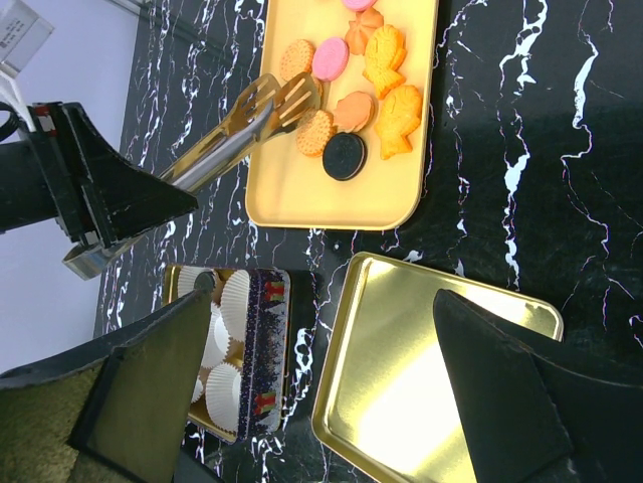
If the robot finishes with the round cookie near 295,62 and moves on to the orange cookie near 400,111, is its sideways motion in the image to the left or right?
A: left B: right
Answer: B
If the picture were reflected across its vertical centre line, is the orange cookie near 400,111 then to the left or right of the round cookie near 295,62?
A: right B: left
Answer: B
